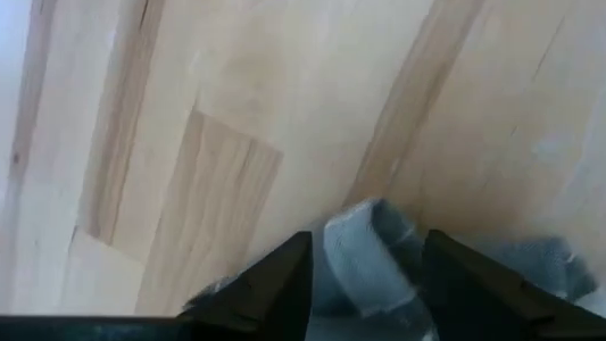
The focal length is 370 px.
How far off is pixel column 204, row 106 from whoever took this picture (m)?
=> about 0.15 m
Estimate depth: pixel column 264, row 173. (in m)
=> about 0.15 m
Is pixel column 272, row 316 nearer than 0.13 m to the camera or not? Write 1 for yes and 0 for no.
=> 1
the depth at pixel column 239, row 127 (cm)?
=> about 15 cm
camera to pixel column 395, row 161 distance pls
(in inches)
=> about 5 in
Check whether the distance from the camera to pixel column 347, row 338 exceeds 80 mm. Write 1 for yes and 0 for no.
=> 1
